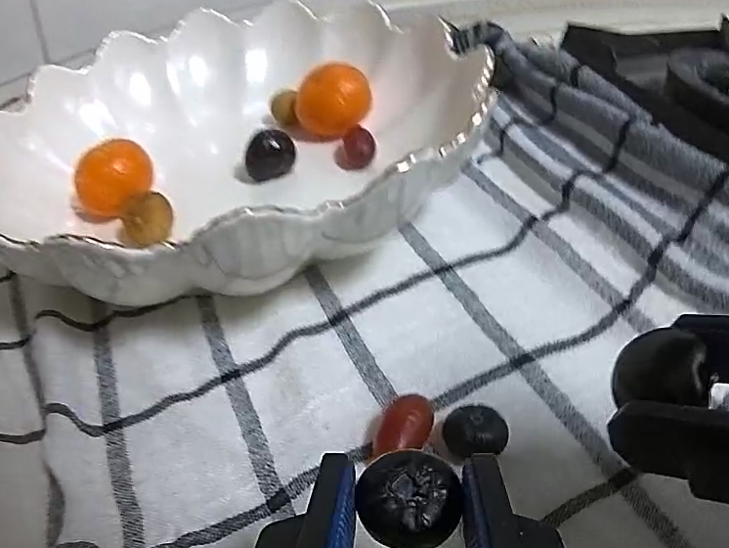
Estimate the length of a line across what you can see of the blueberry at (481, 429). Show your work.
Real size ≈ 2.3 cm
Edge pixels: (442, 436), (507, 425)
Apparent size = sqrt((507 - 442)^2 + (436 - 425)^2) = 66 px
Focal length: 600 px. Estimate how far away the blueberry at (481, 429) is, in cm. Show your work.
Distance from the camera = focal length * real size / apparent size = 600 * 2.3 / 66 = 20.9 cm
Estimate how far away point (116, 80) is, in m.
0.344
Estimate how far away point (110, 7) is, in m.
0.351
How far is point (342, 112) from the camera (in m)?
0.329
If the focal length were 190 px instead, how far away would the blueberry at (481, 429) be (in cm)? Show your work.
Distance from the camera = focal length * real size / apparent size = 190 * 2.3 / 66 = 6.6 cm
